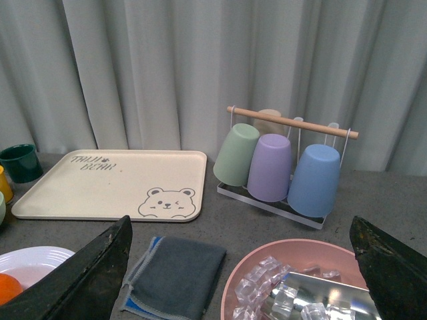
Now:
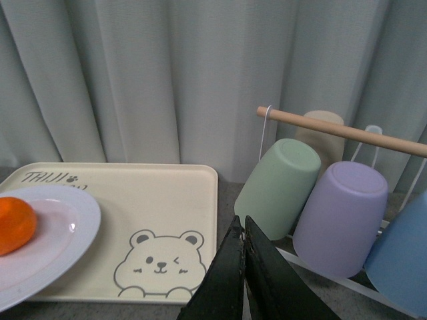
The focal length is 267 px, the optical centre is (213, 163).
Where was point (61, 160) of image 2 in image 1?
[97, 147]
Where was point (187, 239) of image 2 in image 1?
[184, 192]
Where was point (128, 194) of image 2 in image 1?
[144, 168]
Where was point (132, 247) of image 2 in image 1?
[149, 196]
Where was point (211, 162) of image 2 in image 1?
[202, 148]
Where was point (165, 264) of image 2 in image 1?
[169, 204]
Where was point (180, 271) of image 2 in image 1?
[179, 208]
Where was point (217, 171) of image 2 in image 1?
[206, 154]
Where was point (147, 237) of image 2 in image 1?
[158, 191]
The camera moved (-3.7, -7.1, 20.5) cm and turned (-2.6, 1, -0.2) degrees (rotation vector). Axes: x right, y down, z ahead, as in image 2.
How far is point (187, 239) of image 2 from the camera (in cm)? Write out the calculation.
Same point in image 1: (184, 192)
Lens distortion: small
Corrected for the turn = (184, 192) rotated by (2.6, -1, 0.2) degrees = (179, 180)
Disparity in y = 180 - 239 = -59 px
Pixels from centre = 180 - 163 = 17 px
Depth = (focal length * move down - pixels from centre * move ahead) / disparity = (267 * (-7.1) - 17 * 20.5) / (-59) = (-1895.7 - 348.5) / (-59) = -2244.2 / (-59) = 38.0 cm
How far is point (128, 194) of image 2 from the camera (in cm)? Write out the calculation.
Same point in image 1: (144, 168)
Lens distortion: small
Corrected for the turn = (144, 168) rotated by (2.6, -1, 0.2) degrees = (139, 156)
Disparity in y = 156 - 194 = -38 px
Pixels from centre = 156 - 163 = -7 px
Depth = (focal length * move down - pixels from centre * move ahead) / disparity = (267 * (-7.1) - (-7) * 20.5) / (-38) = (-1895.7 - (-143.5)) / (-38) = -1752.2 / (-38) = 46.1 cm
